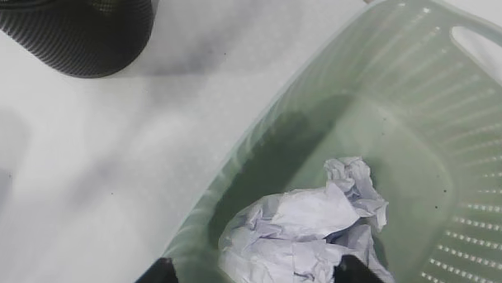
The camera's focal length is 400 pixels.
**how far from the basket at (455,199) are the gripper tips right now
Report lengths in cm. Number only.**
20.3

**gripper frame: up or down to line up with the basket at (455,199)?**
down

